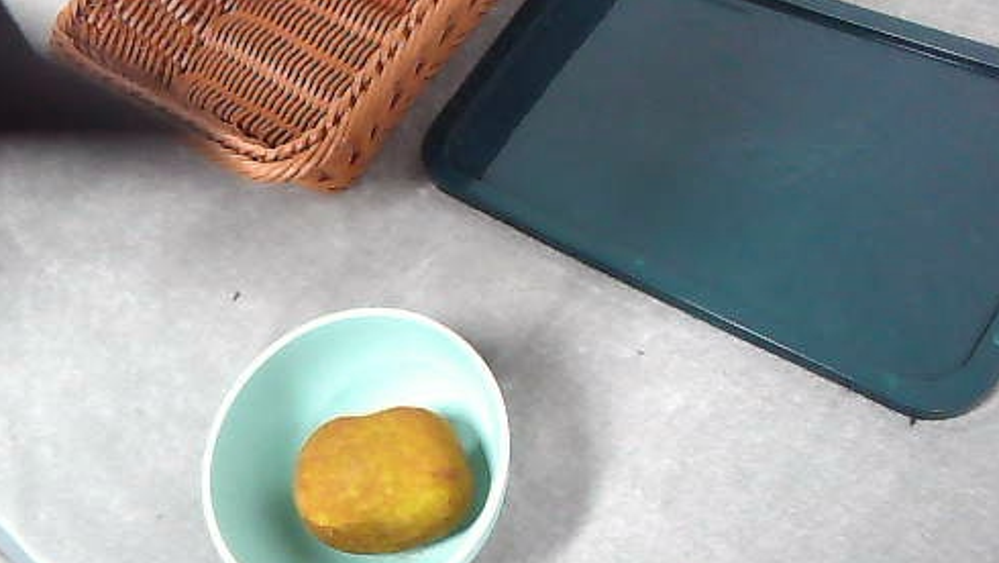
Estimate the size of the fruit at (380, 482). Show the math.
True span ≈ 7.0 cm
Opposite edges: (292, 498), (471, 466)
Span in the image = √((471 − 292)² + (498 − 466)²) = 182 px
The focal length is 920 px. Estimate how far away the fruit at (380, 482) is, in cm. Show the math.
Depth = focal length × true span ÷ span in the image = 920 × 7.0 ÷ 182 = 35.4 cm
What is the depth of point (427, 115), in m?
0.47
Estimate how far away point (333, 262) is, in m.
0.45
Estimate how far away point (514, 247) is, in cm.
42.1
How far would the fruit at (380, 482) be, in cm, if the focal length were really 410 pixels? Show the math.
Depth = focal length × true span ÷ span in the image = 410 × 7.0 ÷ 182 = 15.8 cm
